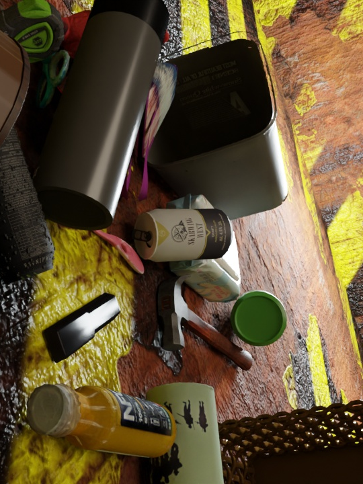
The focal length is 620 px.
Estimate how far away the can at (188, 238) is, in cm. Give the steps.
Opposite edges: (132, 237), (232, 231)
True span ≈ 12.4 cm
Apparent span = √((232 − 132)² + (237 − 231)²) = 100 px
Distance from the camera = focal length × true span ÷ apparent span = 620 × 12.4 ÷ 100 = 76.9 cm
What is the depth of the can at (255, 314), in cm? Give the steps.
Opposite edges: (230, 319), (287, 319)
True span ≈ 9.1 cm
Apparent span = 287 − 230 = 57 px
Distance from the camera = focal length × true span ÷ apparent span = 620 × 9.1 ÷ 57 = 99.0 cm
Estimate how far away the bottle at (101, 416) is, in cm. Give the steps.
Opposite edges: (26, 405), (175, 434)
True span ≈ 13.4 cm
Apparent span = √((175 − 26)² + (434 − 405)²) = 152 px
Distance from the camera = focal length × true span ÷ apparent span = 620 × 13.4 ÷ 152 = 54.7 cm
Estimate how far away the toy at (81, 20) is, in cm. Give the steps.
Opposite edges: (61, 49), (167, 30)
True span ≈ 12.8 cm
Apparent span = √((167 − 61)² + (49 − 30)²) = 108 px
Distance from the camera = focal length × true span ÷ apparent span = 620 × 12.8 ÷ 108 = 73.5 cm
